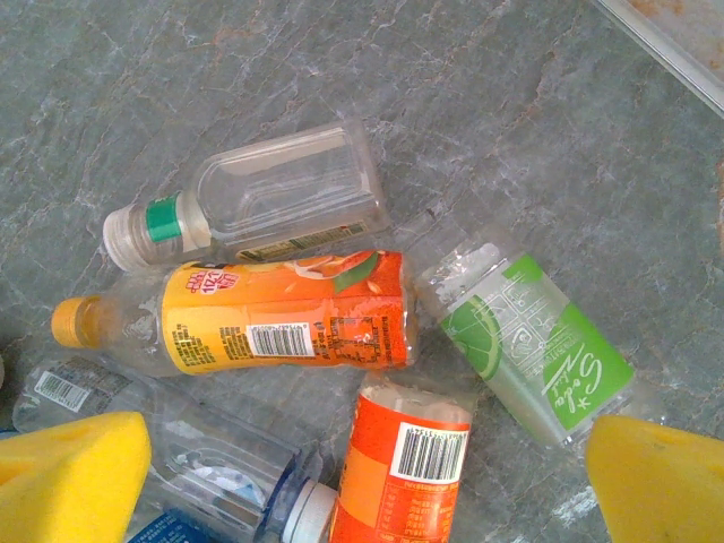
[request] Given the lime-label bottle near (539, 350) and point (278, 148), return the one closer to the camera.
[reply] lime-label bottle near (539, 350)
[request] The orange barcode bottle near (408, 475) or point (576, 212), which one's closer?
[reply] orange barcode bottle near (408, 475)
[request] Is the yellow-orange bottle near (283, 328) less than 0.35 meters away from where the picture was taken?
[reply] Yep
[request] camera to the blue-label bottle near (215, 475) distance pls
Report lengths in metres. Leave out the unit.
[reply] 0.224
[request] Next: point (235, 163) or point (284, 53), which is closer to the camera?
[reply] point (235, 163)
